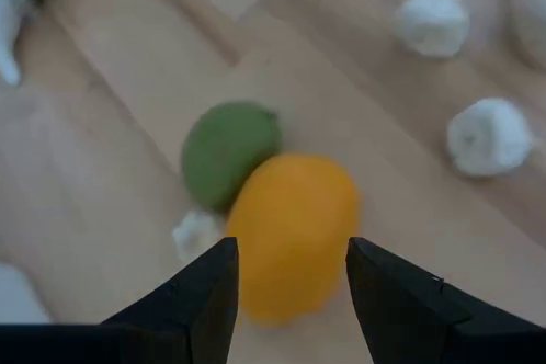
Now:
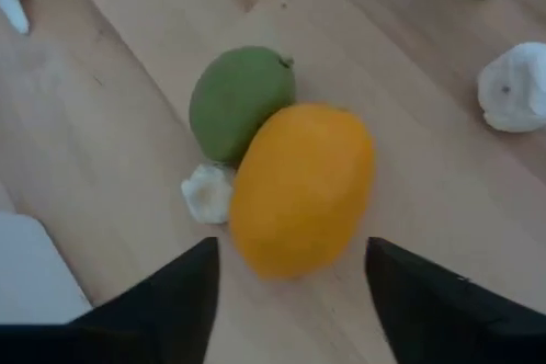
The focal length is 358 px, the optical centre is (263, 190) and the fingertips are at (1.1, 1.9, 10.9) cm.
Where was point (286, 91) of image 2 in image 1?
[273, 141]
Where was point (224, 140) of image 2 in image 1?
[215, 189]
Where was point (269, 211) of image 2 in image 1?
[261, 253]
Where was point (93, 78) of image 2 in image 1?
[85, 127]
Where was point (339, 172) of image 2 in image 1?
[325, 216]
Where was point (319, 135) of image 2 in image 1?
[306, 183]
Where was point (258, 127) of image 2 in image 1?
[247, 176]
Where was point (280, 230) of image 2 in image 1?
[272, 271]
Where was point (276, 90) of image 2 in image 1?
[263, 142]
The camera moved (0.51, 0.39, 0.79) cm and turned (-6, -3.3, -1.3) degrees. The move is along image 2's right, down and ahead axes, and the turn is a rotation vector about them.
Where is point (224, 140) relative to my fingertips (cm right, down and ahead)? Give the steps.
Same point in image 1: (215, 189)
Lens distortion: small
Corrected for the turn = (215, 189) rotated by (6, 3.3, 1.3) degrees = (236, 151)
Parallax in x = 236 − 224 = 12 px
Pixels from centre = 236 − 263 = -27 px
Depth = (focal length × move right − pixels from centre × move ahead) / parallax = (358 × 0.51 − (-27) × 0.79) / 12 = (182.58 − (-21.33)) / 12 = 203.91 / 12 = 17.0 cm
Right of the camera = (x − centre x) × depth / focal length = (224 − 263) × 17.0 / 358 = -1.9 cm
Down from the camera = (y − centre y) × depth / focal length = (140 − 190) × 17.0 / 358 = -2.4 cm
Offset = (right, down, depth) − fingertips = (-1.9, -2.4, 17.0) − (1.1, 1.9, 10.9) = (-3.0, -4.3, 6.1) cm
If I closed now, would that point be between the fingertips? no
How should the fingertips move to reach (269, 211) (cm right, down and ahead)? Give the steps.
Same point in image 1: (261, 253)
Lens distortion: small
Corrected for the turn = (261, 253) rotated by (6, 3.3, 1.3) degrees = (281, 215)
Parallax in x = 281 − 269 = 12 px
Pixels from centre = 281 − 263 = 18 px
Depth = (focal length × move right − pixels from centre × move ahead) / parallax = (358 × 0.51 − 18 × 0.79) / 12 = (182.58 − 14.22) / 12 = 168.36 / 12 = 14.0 cm
Right of the camera = (x − centre x) × depth / focal length = (269 − 263) × 14.0 / 358 = 0.2 cm
Down from the camera = (y − centre y) × depth / focal length = (211 − 190) × 14.0 / 358 = 0.8 cm
Offset = (right, down, depth) − fingertips = (0.2, 0.8, 14.0) − (1.1, 1.9, 10.9) = (-0.9, -1.1, 3.1) cm
If I closed now, would that point be between the fingertips? no
